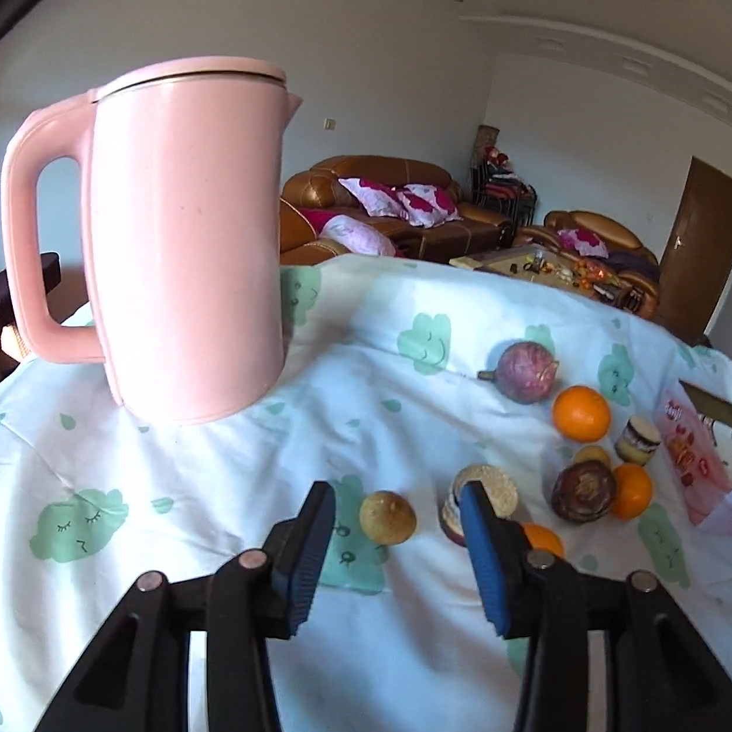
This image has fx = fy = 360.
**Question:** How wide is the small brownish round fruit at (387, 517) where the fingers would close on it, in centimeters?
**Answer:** It's about 2.5 cm across.

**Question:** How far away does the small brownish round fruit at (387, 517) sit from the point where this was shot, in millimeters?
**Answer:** 154 mm, roughly.

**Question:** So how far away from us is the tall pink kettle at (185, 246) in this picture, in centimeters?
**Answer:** 14.6 cm.

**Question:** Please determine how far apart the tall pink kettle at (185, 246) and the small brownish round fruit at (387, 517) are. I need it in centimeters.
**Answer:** About 16.6 cm, straight-line.

